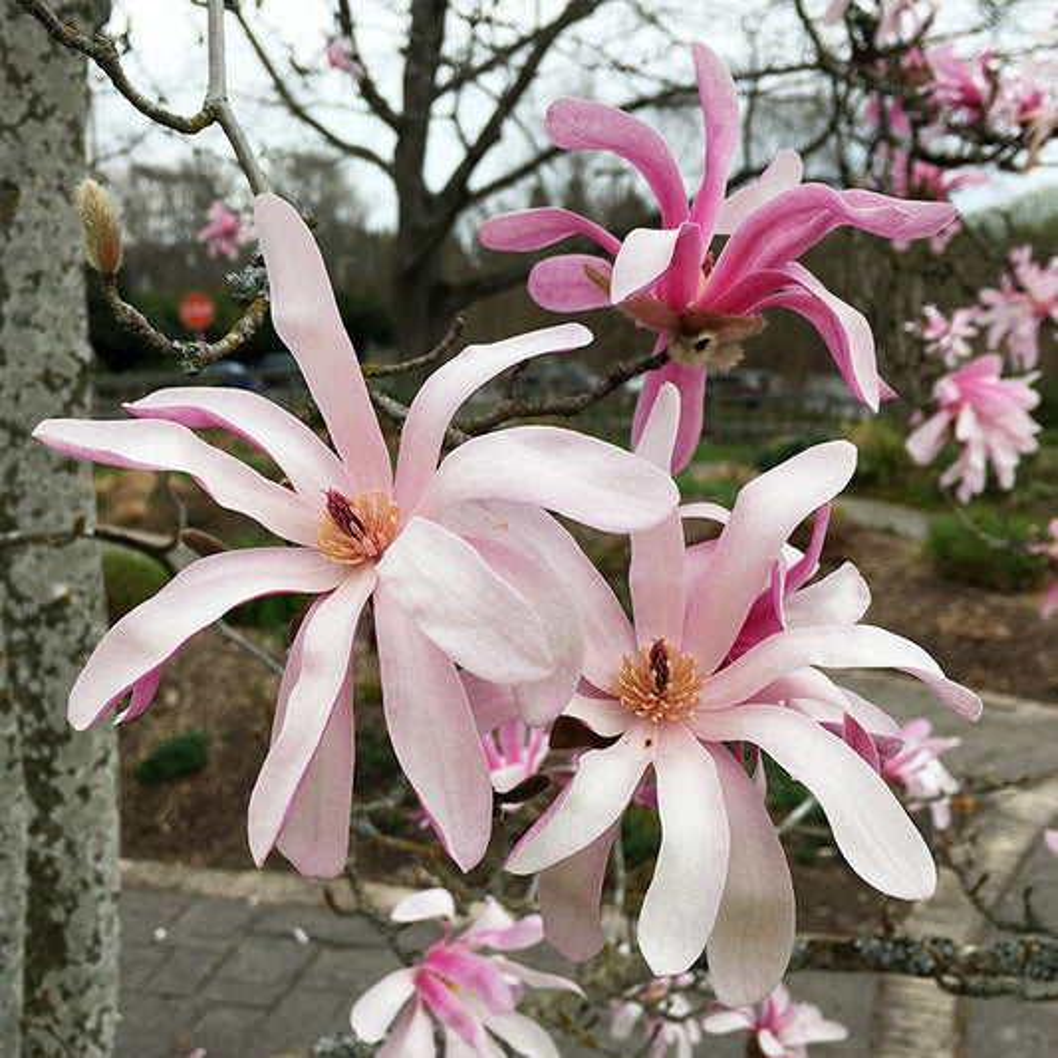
Prompt: I need to know which of the blurred pink blossom at pixel (689, 263) and the pink magnolia flower at pixel (368, 558) is farther from the camera.
Response: The blurred pink blossom.

Prompt: Distance of the magnolia petal at pixel (322, 342) from the lens? Say it as you would aloud.
Response: Three hundred two millimetres.

Prompt: Can you estimate how wide the blurred pink blossom at pixel (689, 263) actually is? Say it as you would aloud.
Response: Eighty-eight millimetres.

Prompt: I'm curious how wide the pink magnolia flower at pixel (368, 558) is. Say it as you would aloud.
Response: One hundred thirteen millimetres.

Prompt: The magnolia petal at pixel (322, 342): how long? Say it as you would aloud.
Response: Fifty-five millimetres.

